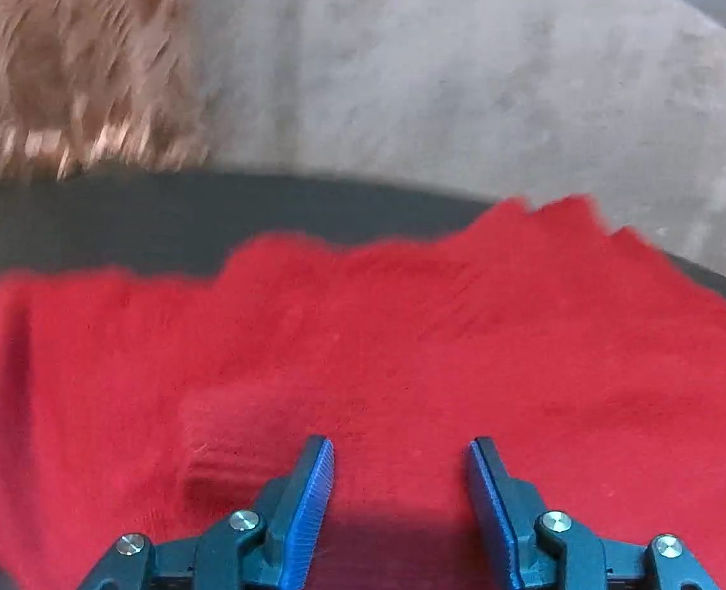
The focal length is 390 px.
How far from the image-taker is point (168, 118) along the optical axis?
10.52 inches

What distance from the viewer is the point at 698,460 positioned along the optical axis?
0.122m

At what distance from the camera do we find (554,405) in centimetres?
14.9

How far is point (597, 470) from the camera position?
125 millimetres

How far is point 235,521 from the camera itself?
78mm

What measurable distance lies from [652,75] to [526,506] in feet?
1.381

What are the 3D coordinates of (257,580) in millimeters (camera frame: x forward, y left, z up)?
(65, 24, -59)

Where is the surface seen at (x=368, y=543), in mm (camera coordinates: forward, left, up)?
(107, 0, -78)

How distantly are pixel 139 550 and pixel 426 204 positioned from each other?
10.50 inches

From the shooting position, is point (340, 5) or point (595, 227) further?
point (340, 5)

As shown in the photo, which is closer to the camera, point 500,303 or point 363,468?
point 363,468

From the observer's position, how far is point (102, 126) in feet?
0.984

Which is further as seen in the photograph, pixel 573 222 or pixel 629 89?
pixel 629 89

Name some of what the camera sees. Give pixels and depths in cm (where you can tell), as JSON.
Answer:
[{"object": "pale wall", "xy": [472, 87], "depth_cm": 34.7}, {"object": "red knitted sweater", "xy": [408, 355], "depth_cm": 16.7}, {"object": "dark grey table", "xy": [89, 221], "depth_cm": 25.0}, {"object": "patterned brown curtain", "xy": [64, 55]}]

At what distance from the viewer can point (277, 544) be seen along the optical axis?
72 mm

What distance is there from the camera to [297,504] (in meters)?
0.087

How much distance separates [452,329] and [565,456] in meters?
0.077

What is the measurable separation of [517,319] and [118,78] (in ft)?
1.249
